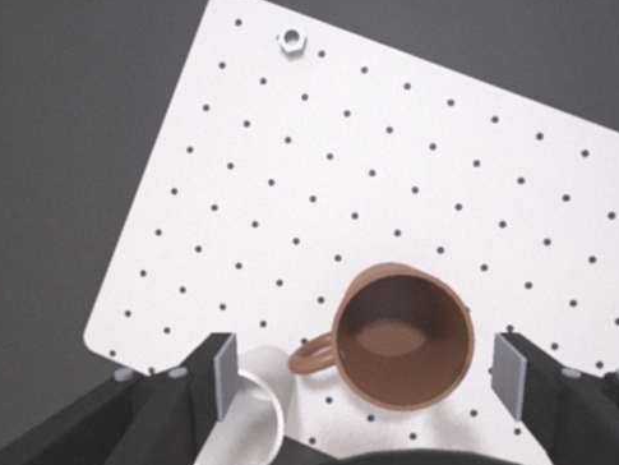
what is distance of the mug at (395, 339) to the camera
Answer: 302 mm
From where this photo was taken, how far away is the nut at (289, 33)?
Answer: 324 mm
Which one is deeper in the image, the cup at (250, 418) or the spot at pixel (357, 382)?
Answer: The cup at (250, 418)
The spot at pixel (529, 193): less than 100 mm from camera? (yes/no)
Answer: No
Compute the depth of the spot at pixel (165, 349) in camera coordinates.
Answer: 333 mm
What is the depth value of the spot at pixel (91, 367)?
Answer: 342 mm
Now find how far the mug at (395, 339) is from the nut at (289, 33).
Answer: 252 mm
